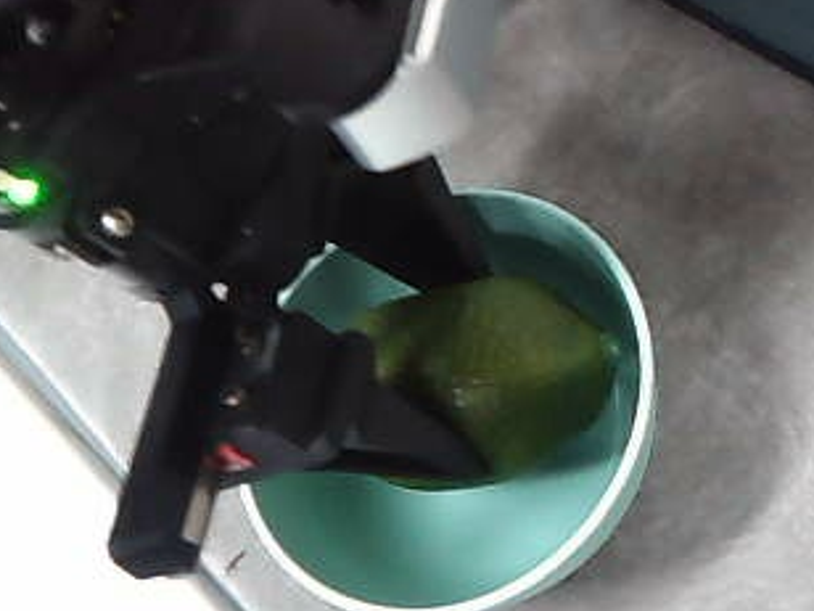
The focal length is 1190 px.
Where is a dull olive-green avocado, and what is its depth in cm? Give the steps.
Position in the image: (490, 355)
Endpoints: (422, 294), (575, 432)
Size in the image = √((575 − 422)² + (432 − 294)²) = 206 px
True size ≈ 5.5 cm
Depth = focal length × true size ÷ size in the image = 1190 × 5.5 ÷ 206 = 31.8 cm
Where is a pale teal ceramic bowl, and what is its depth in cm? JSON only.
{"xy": [392, 554], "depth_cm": 34.2}
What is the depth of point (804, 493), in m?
0.327
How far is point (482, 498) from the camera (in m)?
0.354
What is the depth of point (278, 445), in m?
0.245
